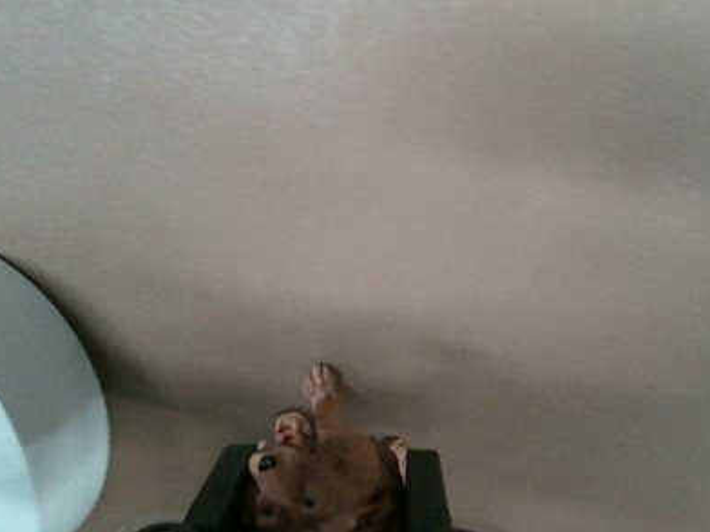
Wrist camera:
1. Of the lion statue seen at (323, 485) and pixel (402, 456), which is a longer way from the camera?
pixel (402, 456)
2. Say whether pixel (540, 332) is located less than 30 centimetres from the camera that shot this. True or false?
true
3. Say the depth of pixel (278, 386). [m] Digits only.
0.198
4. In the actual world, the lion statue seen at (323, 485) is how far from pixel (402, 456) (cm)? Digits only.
3.3
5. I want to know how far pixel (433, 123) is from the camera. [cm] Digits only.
16.8
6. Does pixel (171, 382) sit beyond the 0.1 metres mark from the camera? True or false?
true
